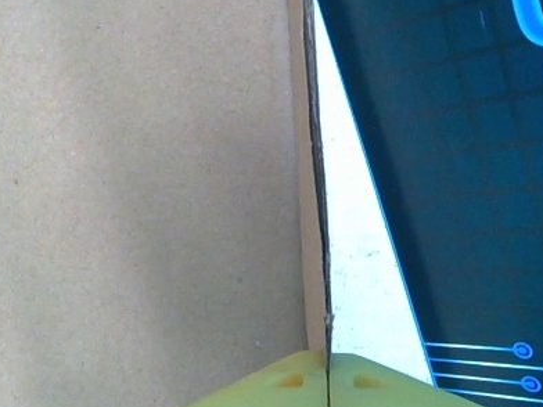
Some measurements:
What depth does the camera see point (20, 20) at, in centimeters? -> 17.0 centimeters
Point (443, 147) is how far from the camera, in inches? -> 17.2 inches
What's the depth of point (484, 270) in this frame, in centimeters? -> 46.3 centimeters
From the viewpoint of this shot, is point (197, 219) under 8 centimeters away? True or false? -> false
